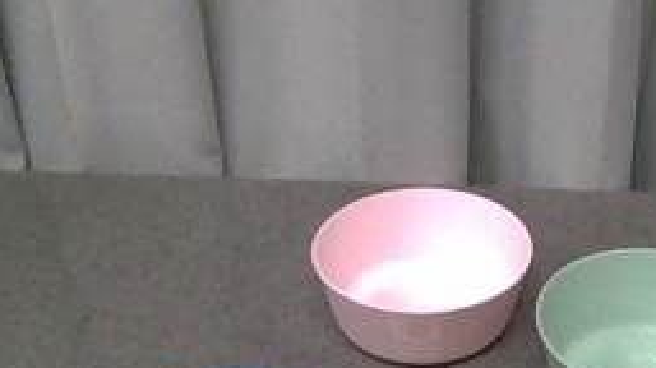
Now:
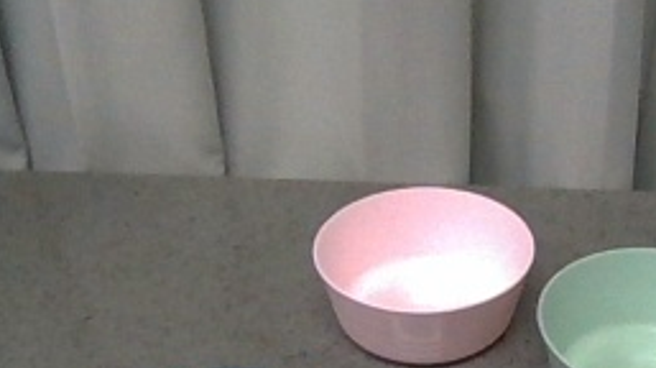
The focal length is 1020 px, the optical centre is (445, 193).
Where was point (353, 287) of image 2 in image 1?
[351, 288]
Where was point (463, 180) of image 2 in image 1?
[461, 180]
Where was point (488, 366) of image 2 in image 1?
[486, 367]
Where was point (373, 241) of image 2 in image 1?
[371, 242]
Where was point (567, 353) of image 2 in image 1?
[565, 354]
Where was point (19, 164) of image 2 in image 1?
[17, 165]
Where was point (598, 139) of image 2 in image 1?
[596, 140]
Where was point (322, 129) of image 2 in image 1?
[321, 130]
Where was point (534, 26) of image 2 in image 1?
[532, 27]
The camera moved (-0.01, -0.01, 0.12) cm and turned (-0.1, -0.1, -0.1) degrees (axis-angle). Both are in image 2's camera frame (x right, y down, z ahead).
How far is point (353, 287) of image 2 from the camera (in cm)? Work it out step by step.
Same point in image 1: (351, 288)
Lens distortion: small
Corrected for the turn = (351, 288) rotated by (0.1, 0.1, 0.1) degrees = (353, 286)
Shift in y = 286 - 287 = -1 px, too small to triangulate
Estimated depth: about 58.7 cm
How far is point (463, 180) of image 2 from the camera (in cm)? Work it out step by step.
Same point in image 1: (461, 180)
Lens distortion: small
Corrected for the turn = (461, 180) rotated by (0.1, 0.1, 0.1) degrees = (463, 178)
Shift in y = 178 - 180 = -2 px, too small to triangulate
Estimated depth: about 71.3 cm
